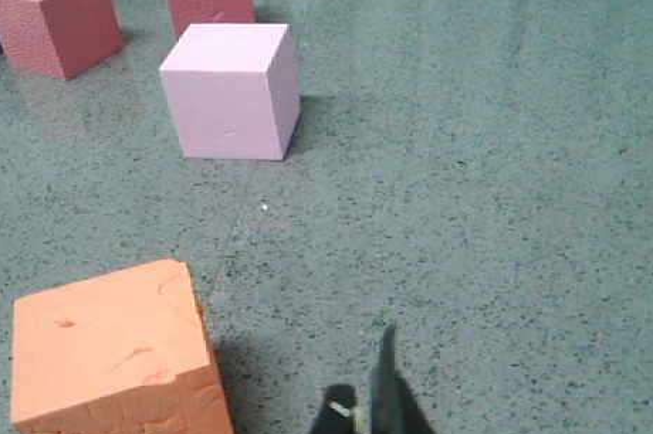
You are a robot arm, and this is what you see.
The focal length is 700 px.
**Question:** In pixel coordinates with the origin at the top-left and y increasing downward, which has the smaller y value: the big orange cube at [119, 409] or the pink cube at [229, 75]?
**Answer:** the pink cube

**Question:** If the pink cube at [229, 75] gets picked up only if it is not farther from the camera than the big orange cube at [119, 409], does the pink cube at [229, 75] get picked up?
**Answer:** no

